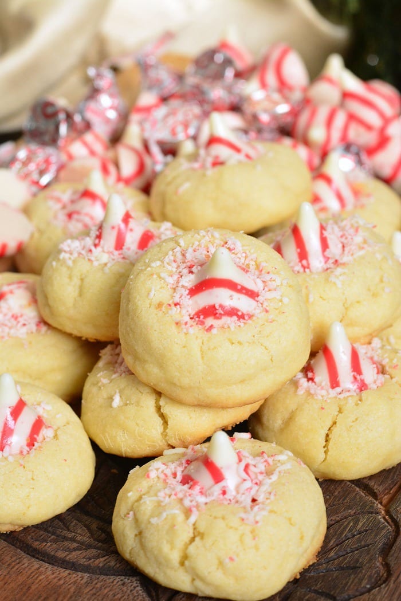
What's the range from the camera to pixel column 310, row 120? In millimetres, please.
393 mm.
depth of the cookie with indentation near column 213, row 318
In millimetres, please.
252 mm.
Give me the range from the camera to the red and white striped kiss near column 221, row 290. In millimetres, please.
249 mm.
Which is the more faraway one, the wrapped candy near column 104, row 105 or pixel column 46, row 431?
The wrapped candy near column 104, row 105.
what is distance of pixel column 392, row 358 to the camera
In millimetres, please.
284 mm.
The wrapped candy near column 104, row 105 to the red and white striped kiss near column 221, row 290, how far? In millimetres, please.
185 mm.
